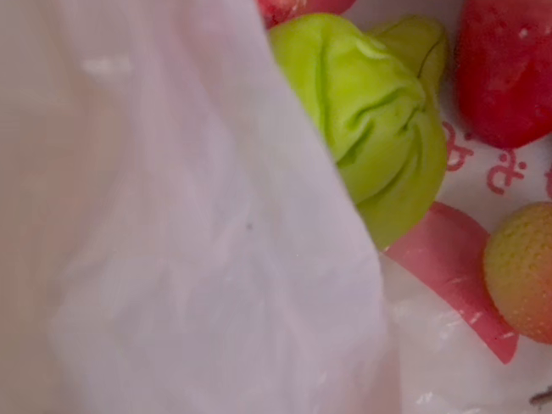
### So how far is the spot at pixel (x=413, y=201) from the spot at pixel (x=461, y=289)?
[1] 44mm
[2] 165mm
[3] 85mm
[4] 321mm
[1]

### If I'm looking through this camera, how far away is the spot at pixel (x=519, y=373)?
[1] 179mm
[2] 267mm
[1]

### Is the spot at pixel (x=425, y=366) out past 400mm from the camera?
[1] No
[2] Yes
[1]

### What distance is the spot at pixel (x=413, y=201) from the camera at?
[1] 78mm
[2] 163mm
[2]

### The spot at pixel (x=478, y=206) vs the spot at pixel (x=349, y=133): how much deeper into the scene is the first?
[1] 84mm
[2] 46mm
[2]

